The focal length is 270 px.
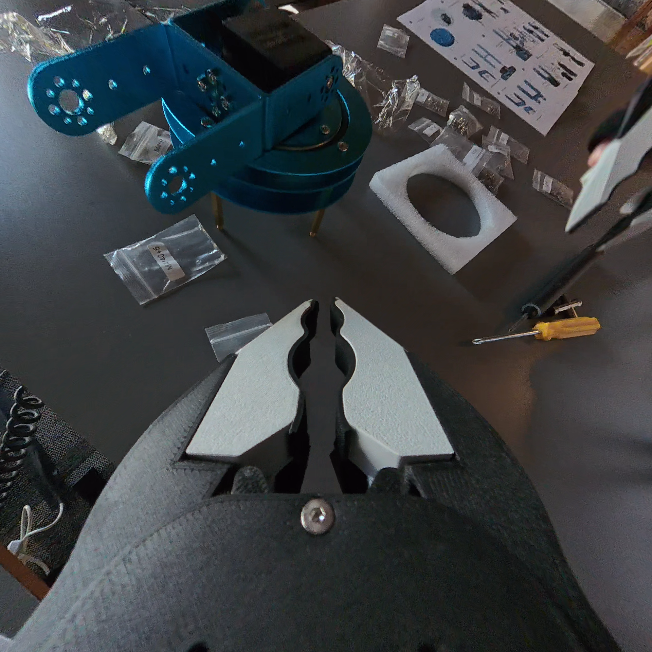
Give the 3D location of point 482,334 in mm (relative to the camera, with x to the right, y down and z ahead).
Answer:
(134, 7, 233)

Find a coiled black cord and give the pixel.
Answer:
[17, 423]

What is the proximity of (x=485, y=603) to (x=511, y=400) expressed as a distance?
0.216m

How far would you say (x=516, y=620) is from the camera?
1.54 inches

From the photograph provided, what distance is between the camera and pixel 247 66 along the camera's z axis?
0.439ft

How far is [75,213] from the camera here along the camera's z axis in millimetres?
178

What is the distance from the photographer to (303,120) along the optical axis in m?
0.148

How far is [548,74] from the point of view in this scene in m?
0.474

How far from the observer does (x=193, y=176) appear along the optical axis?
11.0 cm

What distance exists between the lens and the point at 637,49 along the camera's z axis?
378.6 centimetres

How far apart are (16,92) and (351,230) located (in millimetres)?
265

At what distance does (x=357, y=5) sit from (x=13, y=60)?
16.82 inches

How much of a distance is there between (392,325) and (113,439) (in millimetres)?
186

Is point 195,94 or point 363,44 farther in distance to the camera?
point 363,44

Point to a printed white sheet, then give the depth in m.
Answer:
(494, 60), 0.440 m

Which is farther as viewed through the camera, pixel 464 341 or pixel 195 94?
pixel 464 341

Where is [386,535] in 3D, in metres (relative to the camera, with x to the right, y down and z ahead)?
(0.011, 0.036, 0.048)

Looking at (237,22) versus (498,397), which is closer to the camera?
(237,22)

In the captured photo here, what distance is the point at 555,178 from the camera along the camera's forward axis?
36.6cm
